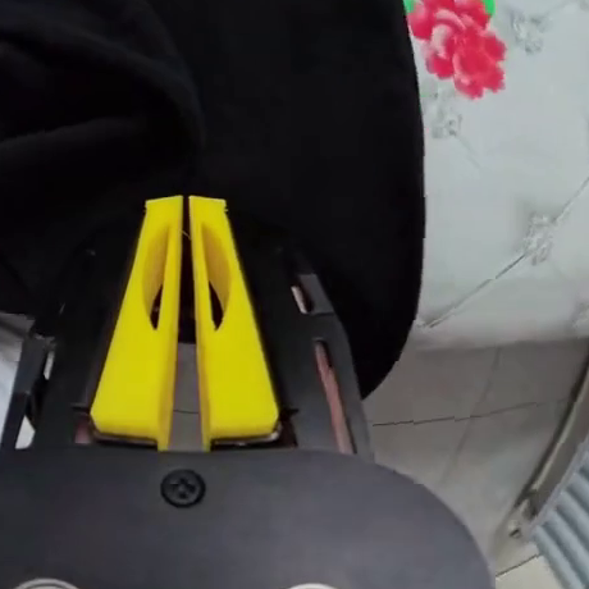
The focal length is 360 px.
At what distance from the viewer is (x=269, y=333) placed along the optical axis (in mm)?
80

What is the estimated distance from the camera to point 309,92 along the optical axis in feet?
0.46

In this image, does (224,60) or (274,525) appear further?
(224,60)

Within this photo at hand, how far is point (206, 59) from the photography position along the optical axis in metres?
0.13

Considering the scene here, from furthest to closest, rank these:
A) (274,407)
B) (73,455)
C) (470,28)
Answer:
(470,28) → (274,407) → (73,455)

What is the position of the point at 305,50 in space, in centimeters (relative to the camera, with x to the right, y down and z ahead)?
(1.1, -10.2, 13.4)

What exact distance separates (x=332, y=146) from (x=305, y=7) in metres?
0.06

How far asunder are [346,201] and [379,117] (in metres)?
0.04

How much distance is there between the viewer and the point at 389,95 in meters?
0.15

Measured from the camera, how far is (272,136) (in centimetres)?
14.4

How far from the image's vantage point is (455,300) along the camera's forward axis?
0.660 feet

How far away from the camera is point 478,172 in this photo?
18.1 cm

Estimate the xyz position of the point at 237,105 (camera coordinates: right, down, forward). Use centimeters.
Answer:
(-2.1, -7.8, 13.6)

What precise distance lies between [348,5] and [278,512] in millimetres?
179

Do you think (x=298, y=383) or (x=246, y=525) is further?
(x=298, y=383)

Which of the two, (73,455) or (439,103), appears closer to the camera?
(73,455)

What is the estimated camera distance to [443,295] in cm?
19.9

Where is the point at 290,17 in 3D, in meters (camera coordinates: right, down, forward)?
(0.006, -0.117, 0.128)

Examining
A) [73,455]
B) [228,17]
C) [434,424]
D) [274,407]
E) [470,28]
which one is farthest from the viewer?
[434,424]

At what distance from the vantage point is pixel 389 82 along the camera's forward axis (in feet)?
0.48

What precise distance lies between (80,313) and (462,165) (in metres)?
0.19

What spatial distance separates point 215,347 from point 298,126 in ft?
0.36

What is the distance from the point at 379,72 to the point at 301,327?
0.13 meters
